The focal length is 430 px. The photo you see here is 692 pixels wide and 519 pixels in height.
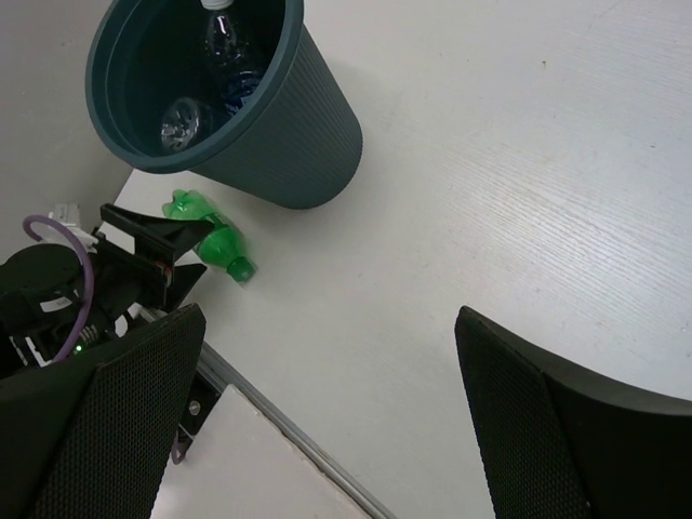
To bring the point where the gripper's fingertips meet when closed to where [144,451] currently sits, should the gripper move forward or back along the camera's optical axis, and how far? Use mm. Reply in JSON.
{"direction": "back", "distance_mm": 43}

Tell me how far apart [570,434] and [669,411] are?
0.058 ft

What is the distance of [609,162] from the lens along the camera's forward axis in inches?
17.55

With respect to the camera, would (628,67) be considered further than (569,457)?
Yes

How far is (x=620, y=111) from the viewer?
0.449 metres

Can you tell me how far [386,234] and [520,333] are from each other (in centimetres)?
19.2

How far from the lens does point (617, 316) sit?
1.379 feet

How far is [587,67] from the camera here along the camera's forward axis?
0.469m

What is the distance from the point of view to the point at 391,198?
0.532m

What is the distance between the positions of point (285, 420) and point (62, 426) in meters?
0.493

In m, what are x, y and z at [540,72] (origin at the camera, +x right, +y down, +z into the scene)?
(0.225, -0.225, 0.488)

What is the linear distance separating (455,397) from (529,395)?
40.2 centimetres

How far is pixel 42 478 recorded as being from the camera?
0.071 meters

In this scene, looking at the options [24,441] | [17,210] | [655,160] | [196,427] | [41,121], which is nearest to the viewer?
[24,441]

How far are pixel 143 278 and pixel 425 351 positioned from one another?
32.8cm

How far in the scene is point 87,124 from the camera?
668 mm

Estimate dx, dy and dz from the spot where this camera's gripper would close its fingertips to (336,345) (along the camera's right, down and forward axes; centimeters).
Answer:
(-0.6, 8.2, 37.9)

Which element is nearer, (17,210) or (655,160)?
(655,160)

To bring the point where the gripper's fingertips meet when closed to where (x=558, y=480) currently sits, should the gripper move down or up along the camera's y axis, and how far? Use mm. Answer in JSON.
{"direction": "down", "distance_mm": 23}

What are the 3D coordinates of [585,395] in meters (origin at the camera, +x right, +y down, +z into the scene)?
(0.042, 0.023, 0.074)

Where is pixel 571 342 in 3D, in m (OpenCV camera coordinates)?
(0.231, 0.078, 0.432)

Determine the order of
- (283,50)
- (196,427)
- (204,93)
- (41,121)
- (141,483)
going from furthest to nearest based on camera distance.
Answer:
(41,121) → (196,427) → (204,93) → (283,50) → (141,483)

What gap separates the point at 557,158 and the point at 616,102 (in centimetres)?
8.3

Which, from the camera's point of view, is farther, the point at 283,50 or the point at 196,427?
the point at 196,427

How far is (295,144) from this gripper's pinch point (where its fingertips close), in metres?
0.298

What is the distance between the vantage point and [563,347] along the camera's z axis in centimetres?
43.4

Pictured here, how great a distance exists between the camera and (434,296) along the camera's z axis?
19.38 inches
